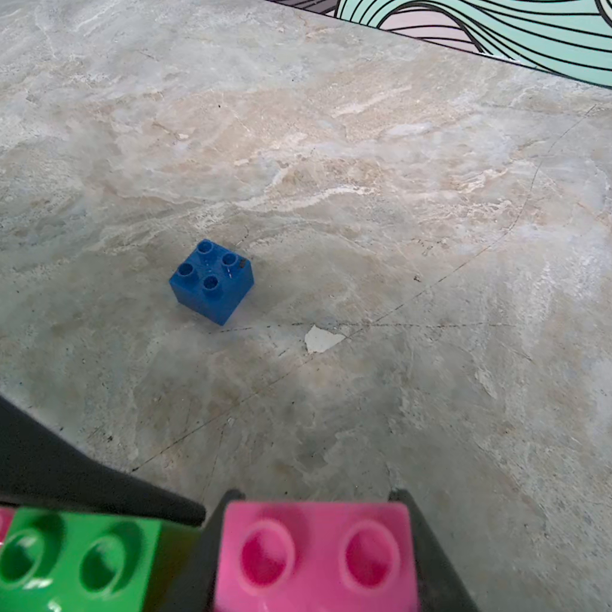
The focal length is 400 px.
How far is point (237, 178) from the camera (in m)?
0.28
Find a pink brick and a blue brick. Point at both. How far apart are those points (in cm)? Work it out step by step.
Pink brick: pixel (318, 565), depth ≈ 6.5 cm
Blue brick: pixel (210, 283), depth ≈ 21.2 cm
Difference in the image plane ≈ 6.7 cm
Depth difference = 21.2 - 6.5 = 14.7 cm
Straight-line distance = √(difference in the image plane² + depth difference²) = √(6.7² + 14.7²) = 16.2 cm
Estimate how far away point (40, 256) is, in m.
0.24
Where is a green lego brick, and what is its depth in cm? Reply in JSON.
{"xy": [83, 575], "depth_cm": 7.4}
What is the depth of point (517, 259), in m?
0.25
